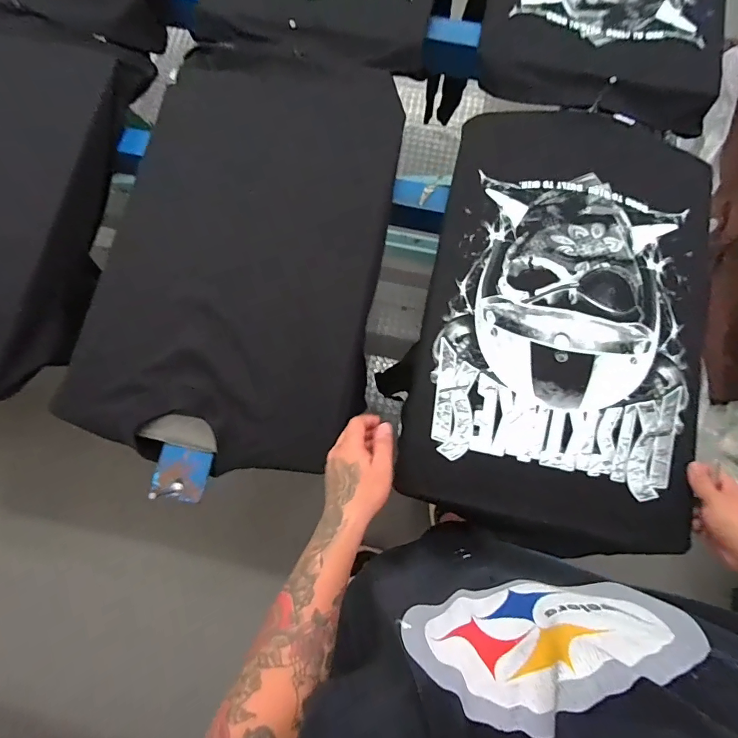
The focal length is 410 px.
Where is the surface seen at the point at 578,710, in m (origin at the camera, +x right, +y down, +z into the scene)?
(0.110, 0.178, 0.216)

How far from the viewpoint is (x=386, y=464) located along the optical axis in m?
0.503

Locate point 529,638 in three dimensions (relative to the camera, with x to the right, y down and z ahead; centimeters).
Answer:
(12.0, 20.2, 30.8)

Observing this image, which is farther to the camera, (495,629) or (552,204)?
(552,204)

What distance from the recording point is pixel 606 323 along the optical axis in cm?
61.7

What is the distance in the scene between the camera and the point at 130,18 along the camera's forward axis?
734mm

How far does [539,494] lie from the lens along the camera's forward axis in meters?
0.572

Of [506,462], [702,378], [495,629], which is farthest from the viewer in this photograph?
[702,378]

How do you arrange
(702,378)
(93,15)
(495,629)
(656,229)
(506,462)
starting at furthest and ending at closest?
(702,378) → (93,15) → (656,229) → (506,462) → (495,629)

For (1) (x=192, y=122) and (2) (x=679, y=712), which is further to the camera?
(1) (x=192, y=122)

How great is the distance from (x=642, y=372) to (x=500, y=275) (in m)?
0.251

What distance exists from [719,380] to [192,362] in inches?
66.11

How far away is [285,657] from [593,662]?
0.267m

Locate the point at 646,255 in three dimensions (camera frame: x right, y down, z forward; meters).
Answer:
(0.430, -0.175, 0.638)

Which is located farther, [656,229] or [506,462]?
[656,229]

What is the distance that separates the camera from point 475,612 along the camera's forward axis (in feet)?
1.221

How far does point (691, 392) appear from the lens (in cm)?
59.3

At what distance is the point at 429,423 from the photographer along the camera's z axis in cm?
59.1

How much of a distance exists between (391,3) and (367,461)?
79.6cm

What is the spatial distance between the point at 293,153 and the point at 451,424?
51.0cm

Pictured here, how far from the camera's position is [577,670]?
0.240 m

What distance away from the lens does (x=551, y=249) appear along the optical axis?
2.098ft

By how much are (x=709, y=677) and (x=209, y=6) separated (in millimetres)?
1076
